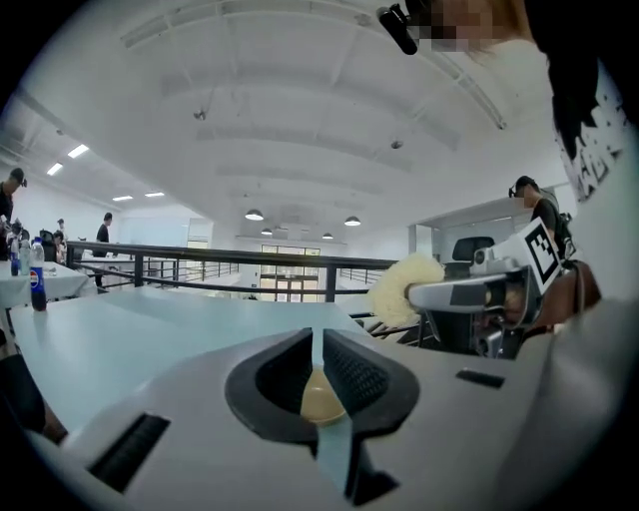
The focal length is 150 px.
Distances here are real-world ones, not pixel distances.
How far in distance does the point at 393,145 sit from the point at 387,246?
12.370 ft

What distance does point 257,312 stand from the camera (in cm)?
63.0

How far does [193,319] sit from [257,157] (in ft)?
14.601

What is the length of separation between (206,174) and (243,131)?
5.912 feet

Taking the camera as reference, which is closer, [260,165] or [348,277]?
[260,165]

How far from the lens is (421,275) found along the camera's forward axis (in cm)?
14.2

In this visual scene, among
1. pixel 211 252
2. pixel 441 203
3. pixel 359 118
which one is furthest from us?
pixel 441 203

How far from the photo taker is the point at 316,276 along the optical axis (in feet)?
26.179

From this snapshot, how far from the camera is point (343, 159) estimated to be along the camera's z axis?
3655mm

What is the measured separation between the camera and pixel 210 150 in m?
2.957

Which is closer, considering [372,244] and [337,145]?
[337,145]

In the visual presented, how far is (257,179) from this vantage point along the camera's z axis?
14.585 ft

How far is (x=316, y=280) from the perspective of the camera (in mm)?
8005

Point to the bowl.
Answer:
(319, 398)

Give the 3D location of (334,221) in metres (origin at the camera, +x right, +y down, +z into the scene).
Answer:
(0.800, -1.523, 6.841)

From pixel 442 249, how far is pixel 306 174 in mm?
5406

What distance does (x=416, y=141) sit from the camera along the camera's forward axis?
2.587 metres

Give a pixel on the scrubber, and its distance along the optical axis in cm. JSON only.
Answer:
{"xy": [403, 289], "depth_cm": 14.6}

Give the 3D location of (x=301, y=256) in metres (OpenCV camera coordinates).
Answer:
(-0.108, 0.021, 0.961)
